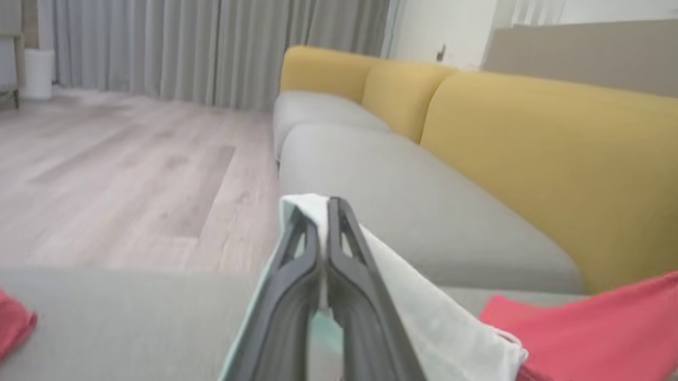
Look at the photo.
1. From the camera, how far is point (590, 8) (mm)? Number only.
1591
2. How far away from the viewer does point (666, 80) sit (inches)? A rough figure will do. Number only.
39
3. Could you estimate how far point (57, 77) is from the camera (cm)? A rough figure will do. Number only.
325
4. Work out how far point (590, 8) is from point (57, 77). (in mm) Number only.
4041
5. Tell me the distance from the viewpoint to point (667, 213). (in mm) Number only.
666
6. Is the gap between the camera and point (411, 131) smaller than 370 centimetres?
Yep.
